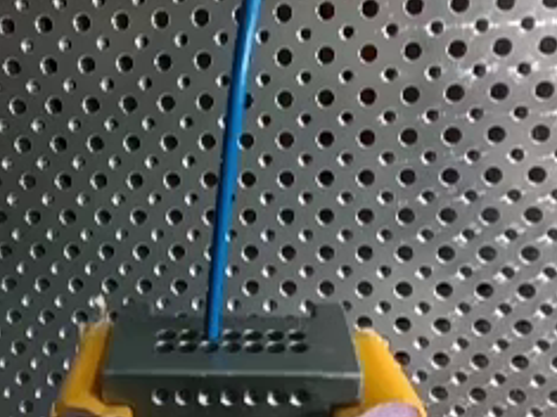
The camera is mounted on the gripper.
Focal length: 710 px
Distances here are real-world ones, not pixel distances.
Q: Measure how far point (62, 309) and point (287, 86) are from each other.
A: Somewhere around 178 mm.
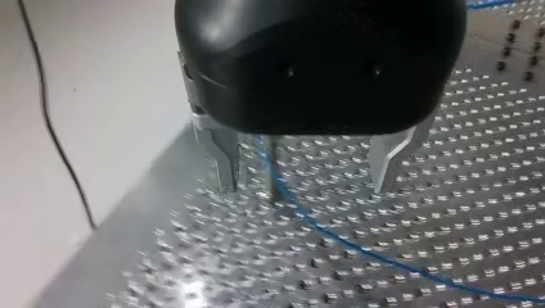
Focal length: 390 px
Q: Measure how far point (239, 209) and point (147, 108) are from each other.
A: Somewhere around 172 mm.
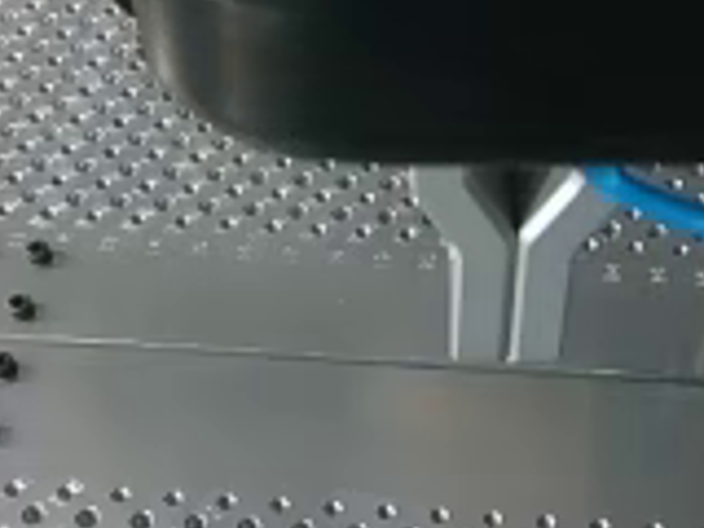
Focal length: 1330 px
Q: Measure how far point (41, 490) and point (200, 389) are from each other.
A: Somewhere around 72 mm.
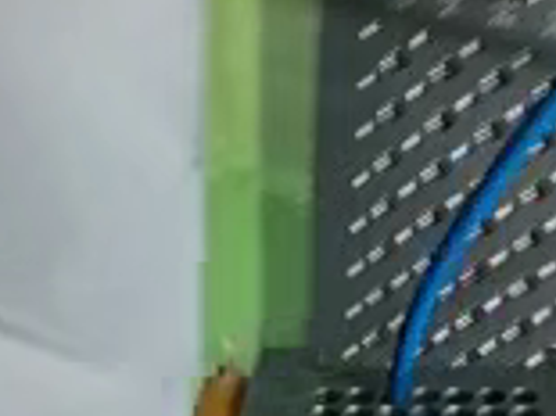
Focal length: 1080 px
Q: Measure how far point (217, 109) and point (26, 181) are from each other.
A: Somewhere around 115 mm.
